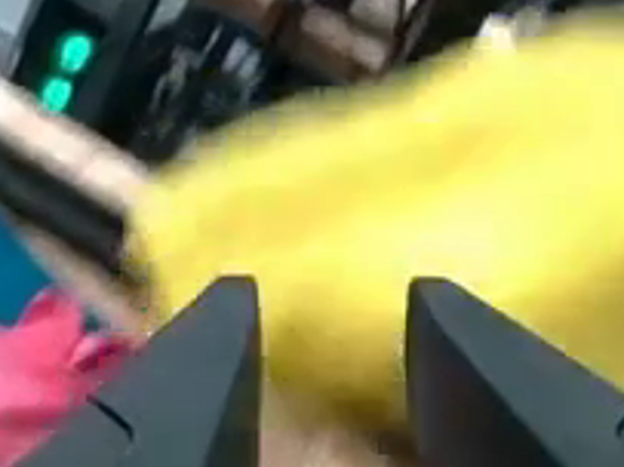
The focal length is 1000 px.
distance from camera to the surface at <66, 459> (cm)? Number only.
6.5
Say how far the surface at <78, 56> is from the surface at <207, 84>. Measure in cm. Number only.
44.4
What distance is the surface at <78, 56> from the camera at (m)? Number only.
2.401
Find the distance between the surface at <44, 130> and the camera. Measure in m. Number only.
0.902
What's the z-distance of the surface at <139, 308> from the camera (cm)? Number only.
75.8
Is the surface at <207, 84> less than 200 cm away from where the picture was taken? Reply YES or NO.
NO
